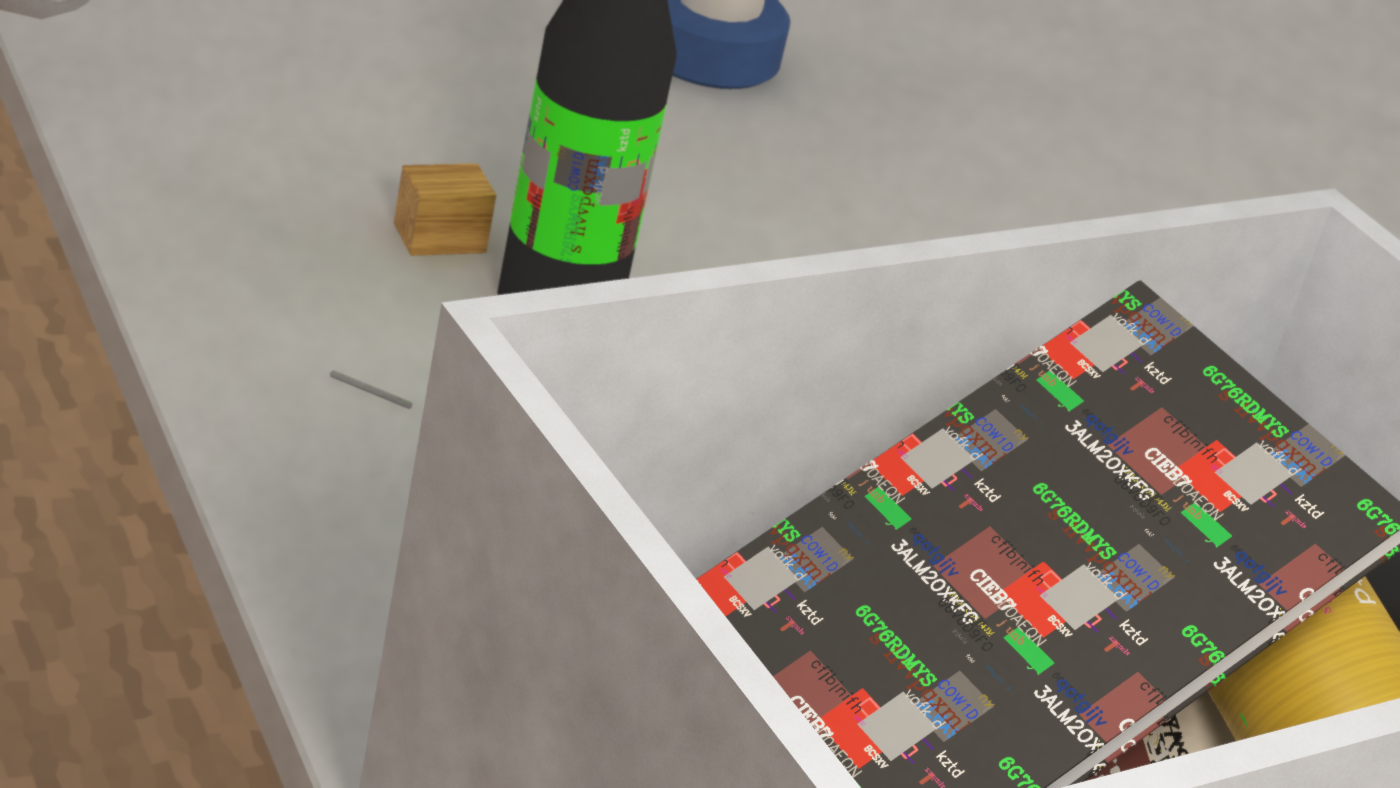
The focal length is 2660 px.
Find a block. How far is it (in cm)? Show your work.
Position in the image: (444, 209)
Edges: (395, 210), (493, 208)
Size in the image = √((493 − 395)² + (210 − 208)²) = 98 px
Real size ≈ 4.8 cm
Distance = focal length × real size ÷ size in the image = 2660 × 4.8 ÷ 98 = 130.3 cm
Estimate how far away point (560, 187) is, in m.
1.20
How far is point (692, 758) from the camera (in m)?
0.73
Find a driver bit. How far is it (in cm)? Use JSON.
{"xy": [371, 389], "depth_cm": 116.6}
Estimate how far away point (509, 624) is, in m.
0.82
